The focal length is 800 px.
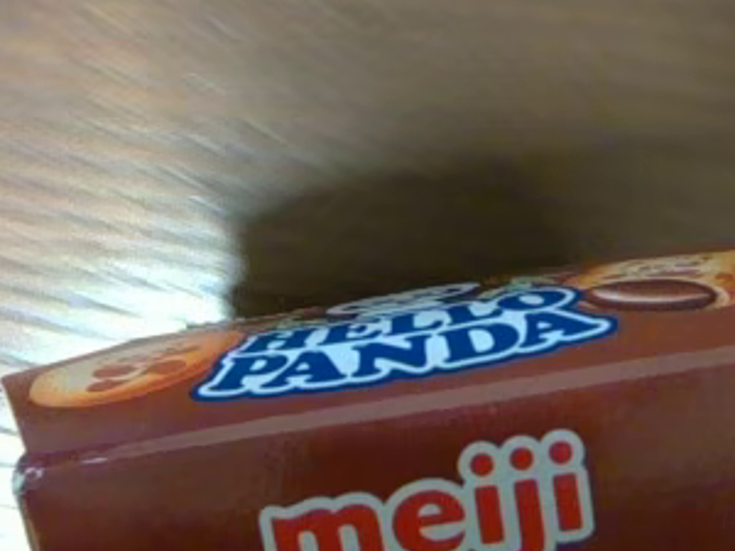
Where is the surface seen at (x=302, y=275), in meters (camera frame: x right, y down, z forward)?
(-0.009, 0.000, 0.112)

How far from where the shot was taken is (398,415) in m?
0.060

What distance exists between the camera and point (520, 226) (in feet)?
0.350

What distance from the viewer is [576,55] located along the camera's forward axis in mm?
103

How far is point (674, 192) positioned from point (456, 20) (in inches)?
1.44

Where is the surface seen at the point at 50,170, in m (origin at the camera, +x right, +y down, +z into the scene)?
(-0.043, -0.014, 0.115)

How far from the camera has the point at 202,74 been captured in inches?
4.37

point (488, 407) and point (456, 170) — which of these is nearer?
point (488, 407)

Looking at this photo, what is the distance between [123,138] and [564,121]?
0.060 meters

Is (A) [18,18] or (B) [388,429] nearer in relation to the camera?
(B) [388,429]

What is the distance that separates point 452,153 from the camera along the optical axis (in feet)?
0.351

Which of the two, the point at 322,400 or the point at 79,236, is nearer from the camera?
the point at 322,400

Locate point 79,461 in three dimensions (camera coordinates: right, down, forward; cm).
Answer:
(-2.2, 1.4, 6.3)

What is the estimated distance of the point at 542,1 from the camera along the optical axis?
0.103 m

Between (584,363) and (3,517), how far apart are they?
0.326 feet

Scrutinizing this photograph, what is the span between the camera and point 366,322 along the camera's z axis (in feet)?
0.267

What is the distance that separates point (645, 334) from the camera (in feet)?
0.204

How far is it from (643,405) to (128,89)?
0.084 metres

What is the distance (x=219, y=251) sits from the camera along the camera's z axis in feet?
0.371

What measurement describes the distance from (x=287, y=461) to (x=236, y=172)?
59mm
